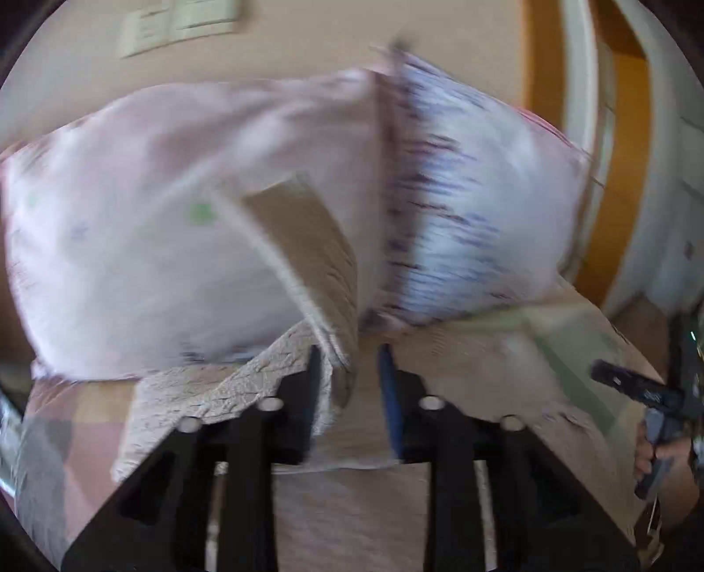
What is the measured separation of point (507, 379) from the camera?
36.0 cm

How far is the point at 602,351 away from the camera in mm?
427

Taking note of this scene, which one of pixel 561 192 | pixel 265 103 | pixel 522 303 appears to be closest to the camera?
pixel 265 103

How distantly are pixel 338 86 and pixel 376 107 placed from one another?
0.143 ft

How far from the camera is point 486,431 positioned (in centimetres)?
7.3

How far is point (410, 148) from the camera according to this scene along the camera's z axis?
0.308m

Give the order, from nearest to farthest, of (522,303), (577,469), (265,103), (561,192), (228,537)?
(228,537)
(265,103)
(577,469)
(561,192)
(522,303)

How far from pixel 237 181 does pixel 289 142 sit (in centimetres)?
5.4

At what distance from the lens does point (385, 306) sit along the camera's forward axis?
40.1cm

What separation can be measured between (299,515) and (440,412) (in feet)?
0.689

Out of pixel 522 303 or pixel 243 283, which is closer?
pixel 243 283

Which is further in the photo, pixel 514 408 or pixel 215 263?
pixel 514 408

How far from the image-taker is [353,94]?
230 millimetres

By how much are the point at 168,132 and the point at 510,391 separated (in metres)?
0.464

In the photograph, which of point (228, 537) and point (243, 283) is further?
point (243, 283)

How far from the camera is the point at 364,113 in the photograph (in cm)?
24.0

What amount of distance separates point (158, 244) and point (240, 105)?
0.137 meters

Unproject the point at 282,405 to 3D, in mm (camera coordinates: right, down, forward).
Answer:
(-23, 28, 78)

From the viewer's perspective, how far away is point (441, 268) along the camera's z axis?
373 millimetres

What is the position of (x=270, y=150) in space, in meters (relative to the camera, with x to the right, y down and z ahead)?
(-0.079, -0.129, 0.214)

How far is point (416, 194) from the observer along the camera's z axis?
13.24 inches

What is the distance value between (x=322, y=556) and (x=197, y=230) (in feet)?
0.936

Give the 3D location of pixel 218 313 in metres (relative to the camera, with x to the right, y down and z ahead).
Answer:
(-0.137, 0.007, 0.255)
